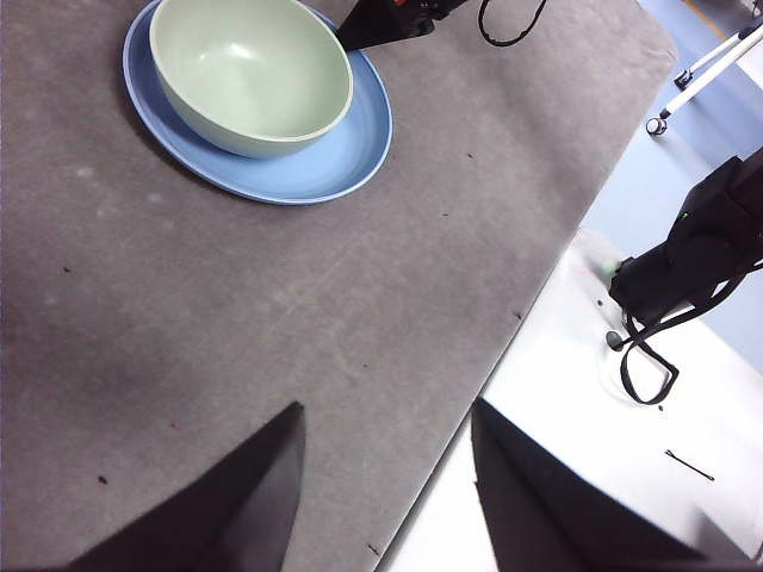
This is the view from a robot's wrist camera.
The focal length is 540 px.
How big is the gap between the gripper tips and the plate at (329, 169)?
Roughly 33.5 cm.
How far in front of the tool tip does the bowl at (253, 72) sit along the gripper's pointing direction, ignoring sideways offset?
36.4 cm more.
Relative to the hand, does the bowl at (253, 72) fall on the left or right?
It's left for the bowl at (253, 72).
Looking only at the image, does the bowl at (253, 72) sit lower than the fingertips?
No.
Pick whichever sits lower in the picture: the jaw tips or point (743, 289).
In the picture, the jaw tips appear lower than point (743, 289).
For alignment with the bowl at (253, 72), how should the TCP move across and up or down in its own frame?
Move the gripper 11.1 cm left and 8.0 cm up.
